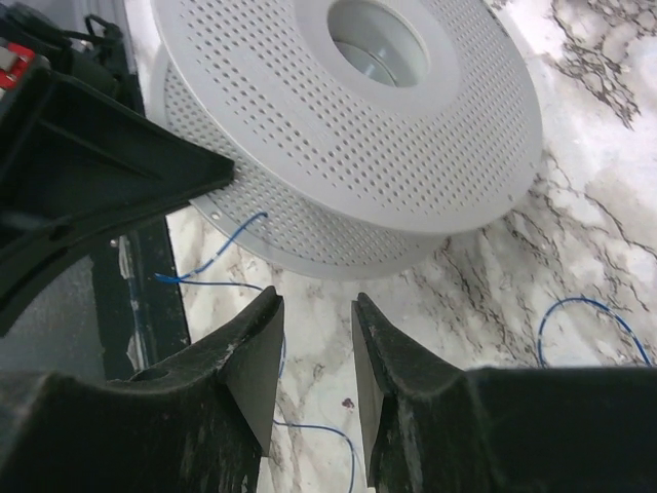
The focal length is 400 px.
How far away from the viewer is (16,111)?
14.4 cm

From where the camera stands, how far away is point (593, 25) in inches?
10.02

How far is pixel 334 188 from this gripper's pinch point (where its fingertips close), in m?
0.04

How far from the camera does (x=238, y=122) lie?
0.449 ft

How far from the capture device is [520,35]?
0.28 meters

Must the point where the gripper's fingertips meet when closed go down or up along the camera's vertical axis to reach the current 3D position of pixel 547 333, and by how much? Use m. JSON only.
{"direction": "down", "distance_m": 0.032}

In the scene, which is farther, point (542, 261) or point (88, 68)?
point (88, 68)

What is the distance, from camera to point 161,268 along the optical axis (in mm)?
411

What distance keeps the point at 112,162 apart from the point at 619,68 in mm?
290

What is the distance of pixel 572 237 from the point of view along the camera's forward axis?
244mm

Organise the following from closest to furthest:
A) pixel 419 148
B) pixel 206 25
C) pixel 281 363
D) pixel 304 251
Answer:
pixel 206 25 < pixel 419 148 < pixel 304 251 < pixel 281 363

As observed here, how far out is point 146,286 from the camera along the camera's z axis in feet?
1.37

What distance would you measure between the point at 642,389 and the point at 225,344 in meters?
0.08

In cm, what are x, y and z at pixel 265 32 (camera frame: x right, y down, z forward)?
(-2.6, -8.5, 15.6)

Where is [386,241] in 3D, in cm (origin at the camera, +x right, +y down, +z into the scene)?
(3.0, -0.4, 22.1)

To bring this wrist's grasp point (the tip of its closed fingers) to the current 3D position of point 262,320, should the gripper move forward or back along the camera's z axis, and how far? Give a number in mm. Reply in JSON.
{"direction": "back", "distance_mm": 32}

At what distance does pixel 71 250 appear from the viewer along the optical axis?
0.17m

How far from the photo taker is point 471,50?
20.9cm

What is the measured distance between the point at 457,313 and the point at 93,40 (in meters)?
0.55

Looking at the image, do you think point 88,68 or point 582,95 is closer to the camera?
point 582,95

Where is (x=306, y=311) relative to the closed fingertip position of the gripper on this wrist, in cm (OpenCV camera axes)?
(-1.4, 3.1, 17.5)

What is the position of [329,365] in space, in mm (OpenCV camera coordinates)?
(-2, 89, 308)

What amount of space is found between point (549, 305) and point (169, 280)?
1.086ft

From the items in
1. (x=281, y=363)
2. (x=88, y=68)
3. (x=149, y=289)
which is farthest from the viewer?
(x=88, y=68)

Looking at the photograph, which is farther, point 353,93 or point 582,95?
point 582,95

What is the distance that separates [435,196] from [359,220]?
3.8 centimetres
